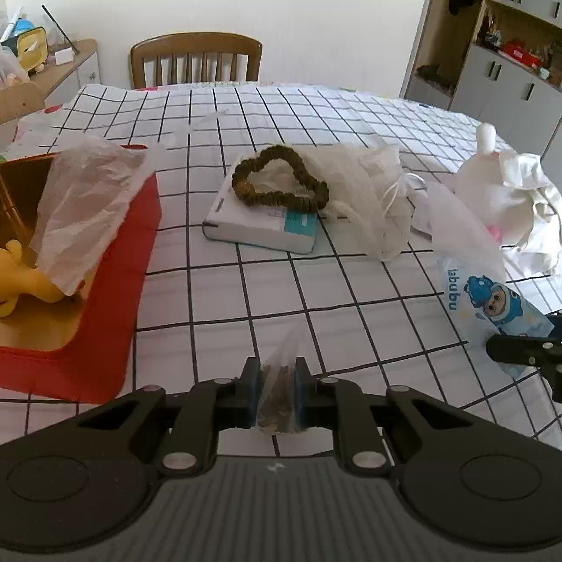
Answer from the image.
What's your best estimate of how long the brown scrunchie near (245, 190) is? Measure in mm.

77 millimetres

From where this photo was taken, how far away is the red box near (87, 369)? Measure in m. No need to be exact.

0.14 metres

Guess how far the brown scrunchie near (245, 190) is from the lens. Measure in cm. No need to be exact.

25 centimetres

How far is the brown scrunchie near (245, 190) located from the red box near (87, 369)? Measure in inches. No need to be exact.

7 inches

